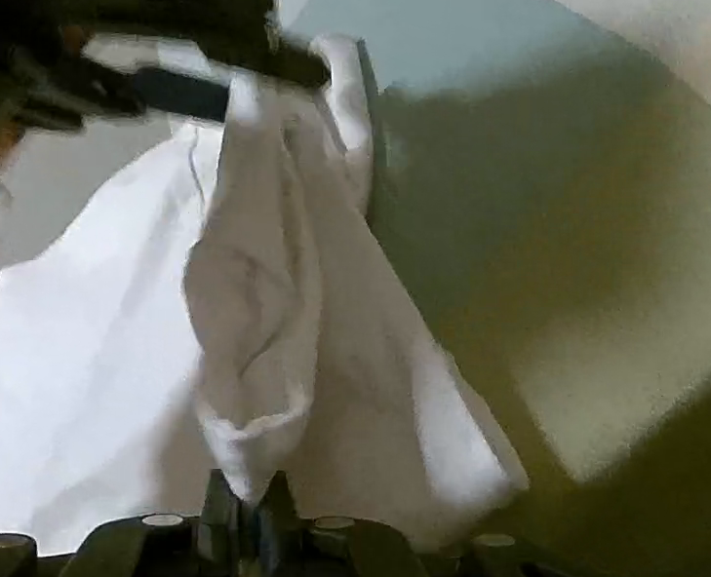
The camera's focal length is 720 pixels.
Ranking the spot at pixel (449, 266) and the spot at pixel (388, 389) by depth, the farther comes out as the spot at pixel (449, 266).
Out of the spot at pixel (286, 529) and the spot at pixel (399, 266), the one further from the camera is the spot at pixel (399, 266).
The spot at pixel (541, 32) has a depth from the camera of 0.222 m.
The estimated distance from the spot at pixel (286, 529) to the spot at pixel (541, 32) is 0.183 m.
The camera sees the spot at pixel (212, 106) at a depth of 0.249 m.
The camera's distance to the spot at pixel (702, 268) comes out to 0.147 m.
Measured point to point, the spot at pixel (702, 268) and the spot at pixel (212, 106) are 0.173 m apart.
